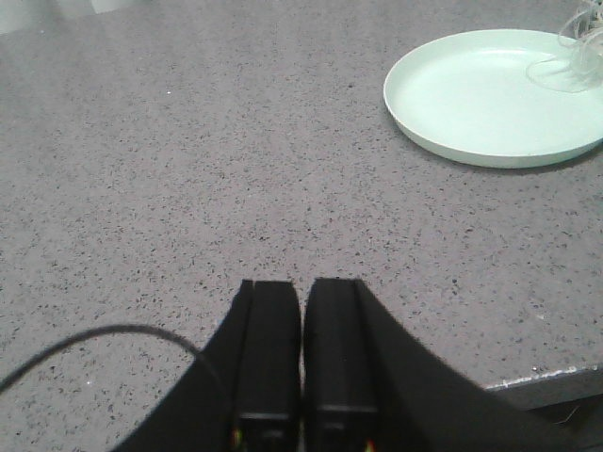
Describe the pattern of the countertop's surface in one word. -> Speckled
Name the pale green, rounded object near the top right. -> It is a plate.
Report the depth value at point 337,411. No need to be exact. -> 3 inches
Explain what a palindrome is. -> A palindrome is a word or phrase that reads the same forwards and backwards.
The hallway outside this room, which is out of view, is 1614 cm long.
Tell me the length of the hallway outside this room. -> The hallway is 1614 cm long.
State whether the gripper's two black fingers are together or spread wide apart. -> The two black fingers are close together, with only a narrow gap between them.
